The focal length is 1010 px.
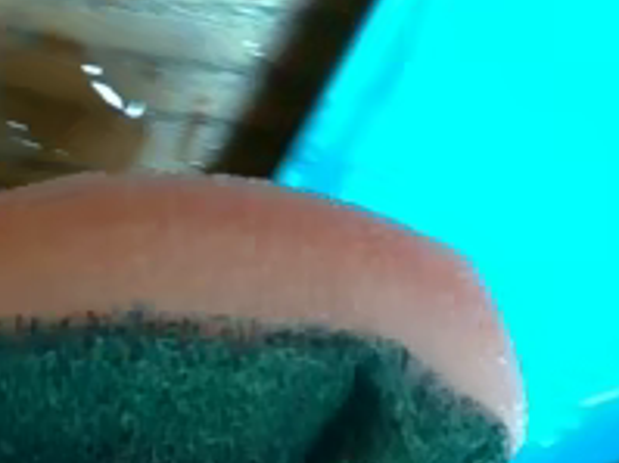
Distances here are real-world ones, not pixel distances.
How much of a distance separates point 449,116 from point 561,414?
0.064 metres

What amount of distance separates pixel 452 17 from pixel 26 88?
0.064 metres

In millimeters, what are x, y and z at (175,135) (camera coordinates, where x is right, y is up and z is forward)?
(-21, 15, 157)

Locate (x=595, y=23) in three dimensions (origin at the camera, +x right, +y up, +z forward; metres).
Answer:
(0.043, 0.032, 0.167)

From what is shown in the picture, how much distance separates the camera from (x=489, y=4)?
16.0cm

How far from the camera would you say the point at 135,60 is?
15.2 centimetres

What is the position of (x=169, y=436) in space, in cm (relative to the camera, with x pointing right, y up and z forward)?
(-1.0, -1.4, 6.9)

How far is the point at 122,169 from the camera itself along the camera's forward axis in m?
0.157

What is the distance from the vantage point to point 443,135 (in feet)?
0.545

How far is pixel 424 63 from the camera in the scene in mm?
160

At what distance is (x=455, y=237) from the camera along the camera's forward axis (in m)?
0.174

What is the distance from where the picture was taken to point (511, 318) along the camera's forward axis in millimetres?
182

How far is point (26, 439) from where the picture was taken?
0.069 metres

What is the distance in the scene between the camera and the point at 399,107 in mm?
162
